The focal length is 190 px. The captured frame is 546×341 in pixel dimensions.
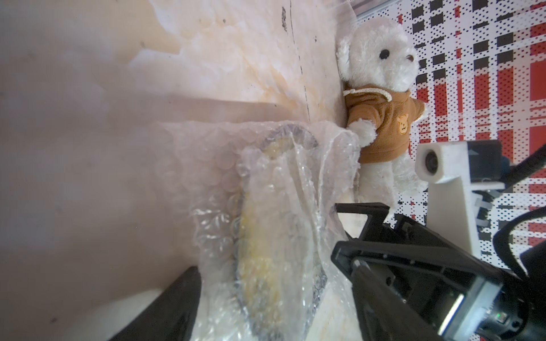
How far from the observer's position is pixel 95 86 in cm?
6.9

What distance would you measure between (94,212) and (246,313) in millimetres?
94

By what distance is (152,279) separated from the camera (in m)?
0.08

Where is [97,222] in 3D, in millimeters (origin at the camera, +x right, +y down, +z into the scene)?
(-63, 18, 68)

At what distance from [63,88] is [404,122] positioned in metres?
0.40

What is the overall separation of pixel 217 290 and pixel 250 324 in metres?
0.03

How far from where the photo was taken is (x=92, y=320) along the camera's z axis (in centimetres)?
6.5

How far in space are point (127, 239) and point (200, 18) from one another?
11.0 cm

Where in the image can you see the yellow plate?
(260,266)

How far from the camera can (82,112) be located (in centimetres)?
6.6

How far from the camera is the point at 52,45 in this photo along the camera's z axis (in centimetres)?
6.1

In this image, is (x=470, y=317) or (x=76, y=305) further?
(x=470, y=317)

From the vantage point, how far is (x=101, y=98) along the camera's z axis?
2.77 inches

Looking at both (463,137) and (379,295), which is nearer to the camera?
(379,295)

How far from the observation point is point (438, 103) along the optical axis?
0.45m

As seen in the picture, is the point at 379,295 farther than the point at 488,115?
No

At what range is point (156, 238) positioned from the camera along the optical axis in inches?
3.26

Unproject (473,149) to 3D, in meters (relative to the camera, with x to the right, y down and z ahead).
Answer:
(0.155, -0.014, 0.150)
